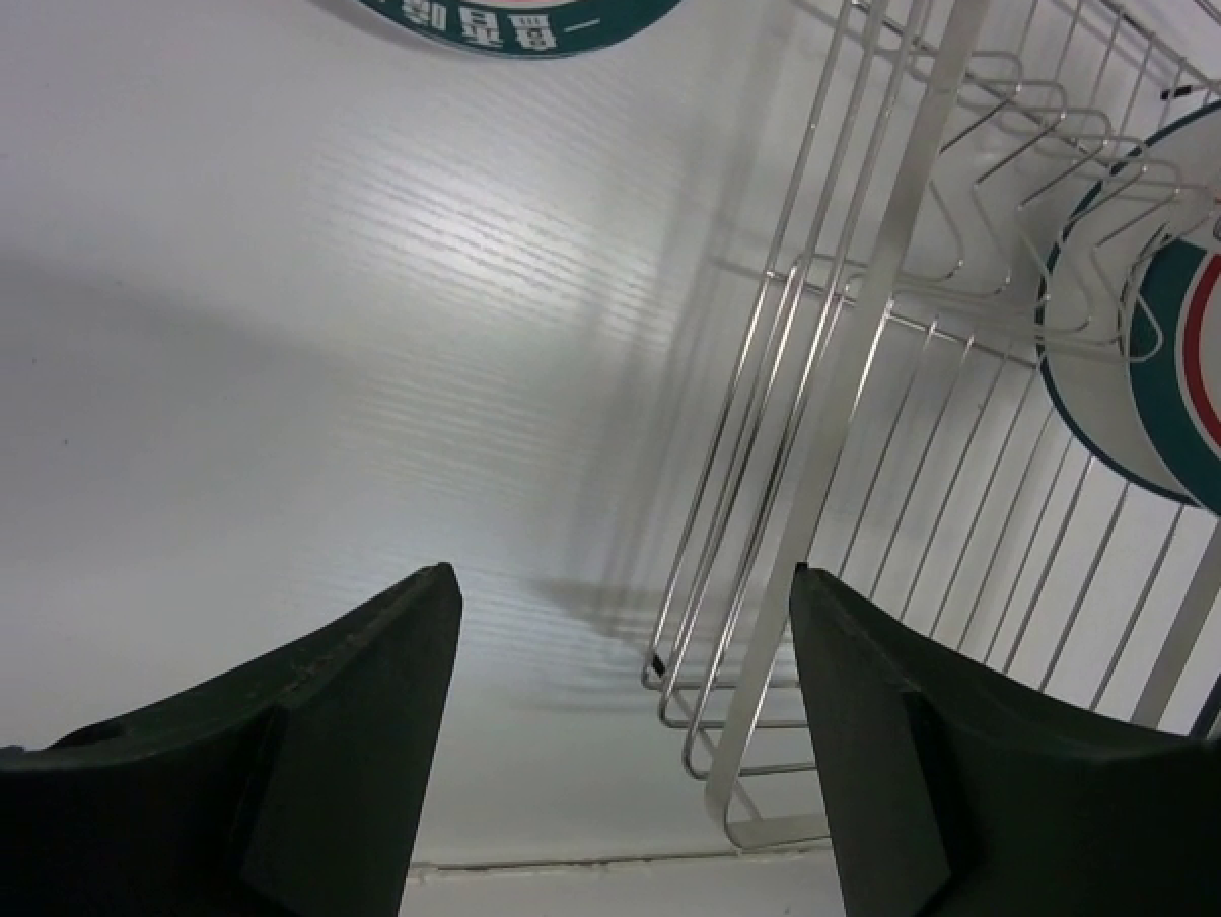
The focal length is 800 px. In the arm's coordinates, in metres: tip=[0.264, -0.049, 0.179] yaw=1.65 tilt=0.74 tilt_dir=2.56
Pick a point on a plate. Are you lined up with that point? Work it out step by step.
Plate: pixel (1213, 394)
Spot straight below the gripper: (406, 408)
Error right in the picture ≈ 0.330 m
Error up in the picture ≈ -0.010 m
Picture right, in the arm's axes = (cos(yaw), sin(yaw)) = (cos(1.65), sin(1.65)) = (-0.079, 0.997)
Picture up, in the arm's axes = (-sin(yaw), cos(yaw)) = (-0.997, -0.079)
Move = error right × picture right + error up × picture up = 0.330 × (-0.079, 0.997) + (-0.010) × (-0.997, -0.079) = (-0.016, 0.330) m
Goal = tip + move = (0.264, -0.049) + (-0.016, 0.330) = (0.248, 0.281) m
Length of the move = √((-0.016)² + 0.330²) = 0.330 m
Lined up (within 0.02 m)? 0.330 ≥ 0.02, so no
